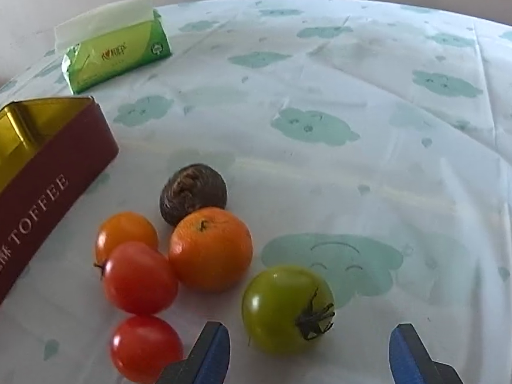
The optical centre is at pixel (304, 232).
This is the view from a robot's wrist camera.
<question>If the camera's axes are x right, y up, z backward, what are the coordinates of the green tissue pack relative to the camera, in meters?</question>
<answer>(-0.232, 0.228, -0.332)</answer>
